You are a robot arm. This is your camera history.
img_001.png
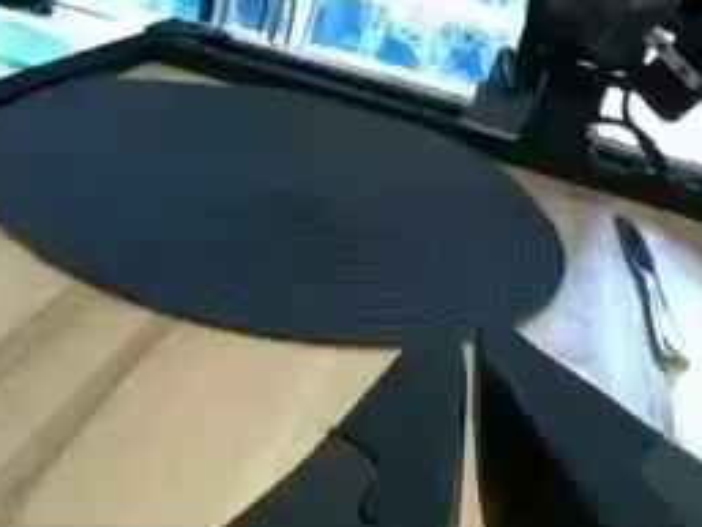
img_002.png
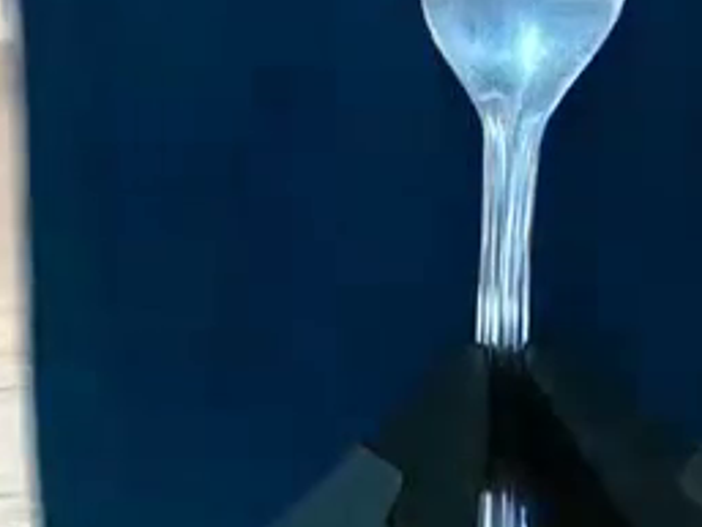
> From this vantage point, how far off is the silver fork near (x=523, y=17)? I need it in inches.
Approx. 4.3 inches
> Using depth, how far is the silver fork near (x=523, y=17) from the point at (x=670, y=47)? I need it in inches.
Approx. 0.8 inches
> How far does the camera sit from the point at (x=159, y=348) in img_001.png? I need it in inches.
Approx. 15.4 inches
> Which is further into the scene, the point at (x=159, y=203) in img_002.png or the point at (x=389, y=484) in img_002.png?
The point at (x=159, y=203) in img_002.png
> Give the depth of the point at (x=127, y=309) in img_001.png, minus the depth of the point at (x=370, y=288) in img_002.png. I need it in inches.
11.4 inches
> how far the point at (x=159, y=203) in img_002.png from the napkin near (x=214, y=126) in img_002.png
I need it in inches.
Approx. 0.5 inches
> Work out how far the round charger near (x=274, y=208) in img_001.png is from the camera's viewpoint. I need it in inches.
Approx. 21.2 inches
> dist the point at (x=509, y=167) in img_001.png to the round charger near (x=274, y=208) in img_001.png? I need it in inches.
Approx. 9.9 inches
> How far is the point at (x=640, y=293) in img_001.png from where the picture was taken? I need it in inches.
Approx. 21.5 inches
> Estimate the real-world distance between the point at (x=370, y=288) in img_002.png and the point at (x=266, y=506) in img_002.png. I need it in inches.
Approx. 1.4 inches
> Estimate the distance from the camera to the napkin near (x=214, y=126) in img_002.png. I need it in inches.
Approx. 4.8 inches
